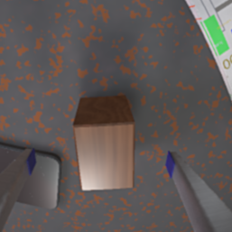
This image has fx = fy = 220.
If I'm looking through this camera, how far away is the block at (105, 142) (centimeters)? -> The camera is 13.7 cm from the block at (105, 142).
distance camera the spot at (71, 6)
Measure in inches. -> The spot at (71, 6) sits about 5.9 in away.
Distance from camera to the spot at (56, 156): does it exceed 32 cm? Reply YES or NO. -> NO
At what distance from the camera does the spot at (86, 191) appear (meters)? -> I'd estimate 0.223 m.
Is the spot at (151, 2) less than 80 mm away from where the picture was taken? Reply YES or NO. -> NO
